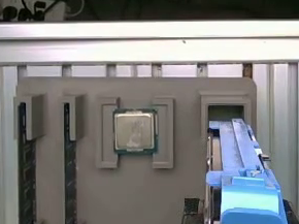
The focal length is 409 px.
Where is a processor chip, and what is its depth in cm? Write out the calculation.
Pixel: (134, 131)
Edges: (134, 110), (136, 153)
Apparent size = √((136 - 134)² + (153 - 110)²) = 43 px
Physical size ≈ 3.6 cm
Distance from the camera = focal length · physical size / apparent size = 409 · 3.6 / 43 = 34.2 cm
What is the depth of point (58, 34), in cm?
35.8
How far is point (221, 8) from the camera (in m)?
1.19
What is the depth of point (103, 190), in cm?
35.2
